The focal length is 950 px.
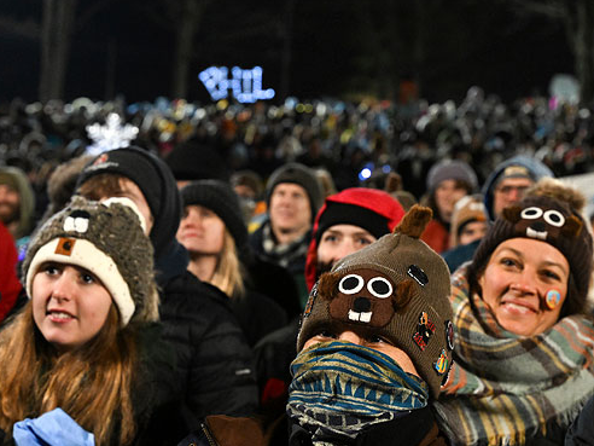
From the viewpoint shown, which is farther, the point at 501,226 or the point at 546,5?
the point at 546,5

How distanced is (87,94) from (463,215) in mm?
32842

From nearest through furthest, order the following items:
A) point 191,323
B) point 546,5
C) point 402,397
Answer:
point 402,397
point 191,323
point 546,5

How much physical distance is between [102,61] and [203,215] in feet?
111

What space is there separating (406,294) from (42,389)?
1188 millimetres

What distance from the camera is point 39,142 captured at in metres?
14.4

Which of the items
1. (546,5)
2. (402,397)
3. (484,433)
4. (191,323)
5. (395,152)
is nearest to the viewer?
(402,397)

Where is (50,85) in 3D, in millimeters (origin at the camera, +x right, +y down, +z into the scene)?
(-6690, -3728, 25835)

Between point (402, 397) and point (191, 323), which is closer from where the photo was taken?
point (402, 397)

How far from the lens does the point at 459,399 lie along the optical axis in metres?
2.82

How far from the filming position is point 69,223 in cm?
295

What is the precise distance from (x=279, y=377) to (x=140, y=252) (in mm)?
752

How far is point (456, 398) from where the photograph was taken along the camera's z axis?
2818 mm

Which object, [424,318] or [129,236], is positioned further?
[129,236]

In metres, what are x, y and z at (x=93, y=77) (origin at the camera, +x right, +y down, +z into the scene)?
(-7.86, -5.59, 36.83)

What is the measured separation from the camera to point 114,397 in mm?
2760

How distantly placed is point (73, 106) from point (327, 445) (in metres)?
18.3

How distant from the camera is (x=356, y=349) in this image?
2.15m

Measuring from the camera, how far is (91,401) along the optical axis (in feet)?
8.98

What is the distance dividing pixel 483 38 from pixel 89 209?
36.7 m

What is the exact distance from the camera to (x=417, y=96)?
103 ft

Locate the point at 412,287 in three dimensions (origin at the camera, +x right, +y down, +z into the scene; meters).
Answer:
(0.28, 0.15, 2.28)

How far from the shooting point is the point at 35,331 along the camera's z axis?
2914mm
